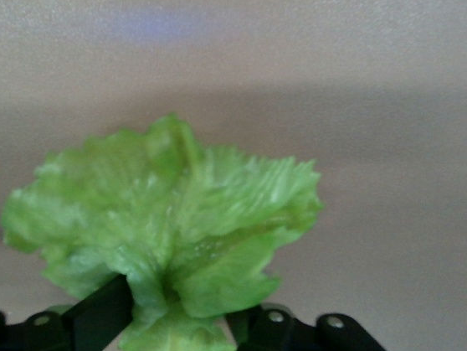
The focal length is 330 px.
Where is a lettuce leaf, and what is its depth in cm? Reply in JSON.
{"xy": [162, 209], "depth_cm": 11.8}
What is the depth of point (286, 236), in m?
0.119
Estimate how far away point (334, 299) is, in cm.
15.8
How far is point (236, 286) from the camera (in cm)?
11.4
